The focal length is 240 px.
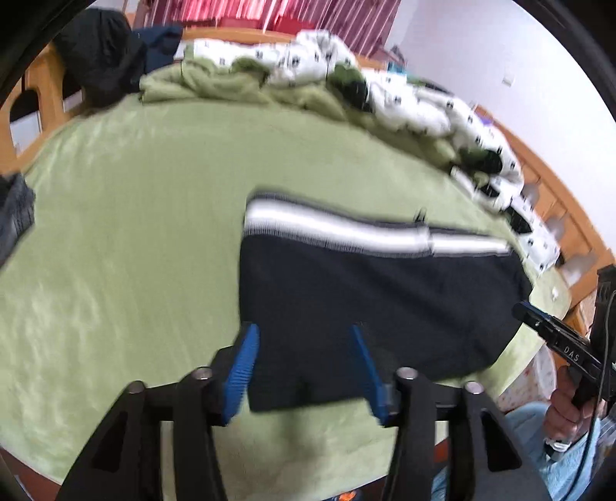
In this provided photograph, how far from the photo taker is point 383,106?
0.596 meters

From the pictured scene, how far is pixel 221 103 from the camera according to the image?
560 mm

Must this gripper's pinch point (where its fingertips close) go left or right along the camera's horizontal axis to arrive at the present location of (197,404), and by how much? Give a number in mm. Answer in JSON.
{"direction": "left", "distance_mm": 32}

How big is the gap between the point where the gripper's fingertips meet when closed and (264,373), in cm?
9.3

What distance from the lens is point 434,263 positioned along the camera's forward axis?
0.339m

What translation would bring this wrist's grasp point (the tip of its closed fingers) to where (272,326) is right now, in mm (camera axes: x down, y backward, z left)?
(22, -92, 30)

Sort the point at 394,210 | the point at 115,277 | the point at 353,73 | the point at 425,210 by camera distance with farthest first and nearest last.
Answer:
the point at 353,73 > the point at 425,210 > the point at 394,210 > the point at 115,277

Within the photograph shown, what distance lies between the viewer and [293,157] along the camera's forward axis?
443 mm

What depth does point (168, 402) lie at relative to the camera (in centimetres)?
6.1

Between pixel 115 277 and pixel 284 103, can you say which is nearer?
pixel 115 277

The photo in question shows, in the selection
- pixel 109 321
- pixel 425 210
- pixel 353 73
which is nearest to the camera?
pixel 109 321

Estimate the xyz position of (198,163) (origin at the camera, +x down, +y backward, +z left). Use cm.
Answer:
(-18.2, -35.7, 18.4)

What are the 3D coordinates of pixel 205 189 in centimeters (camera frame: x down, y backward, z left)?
(-11.7, -32.1, 14.9)

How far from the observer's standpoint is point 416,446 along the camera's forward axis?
0.043m

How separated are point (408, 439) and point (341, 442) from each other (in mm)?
179

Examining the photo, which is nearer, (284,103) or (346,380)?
(346,380)

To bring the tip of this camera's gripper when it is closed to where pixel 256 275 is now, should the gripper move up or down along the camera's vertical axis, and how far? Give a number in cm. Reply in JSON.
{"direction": "up", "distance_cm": 2.7}

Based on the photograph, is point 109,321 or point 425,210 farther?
point 425,210

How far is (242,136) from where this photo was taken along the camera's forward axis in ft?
1.479

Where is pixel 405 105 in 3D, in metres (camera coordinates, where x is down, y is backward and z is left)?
(-0.499, -0.559, -0.312)

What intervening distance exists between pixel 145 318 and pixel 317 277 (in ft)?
0.629

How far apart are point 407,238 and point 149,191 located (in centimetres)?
40.4

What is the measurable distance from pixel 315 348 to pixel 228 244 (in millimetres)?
156

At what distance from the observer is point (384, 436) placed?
189 millimetres

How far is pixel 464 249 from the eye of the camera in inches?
15.69

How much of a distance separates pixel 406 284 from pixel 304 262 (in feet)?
0.473

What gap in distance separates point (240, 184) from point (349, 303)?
0.243 metres
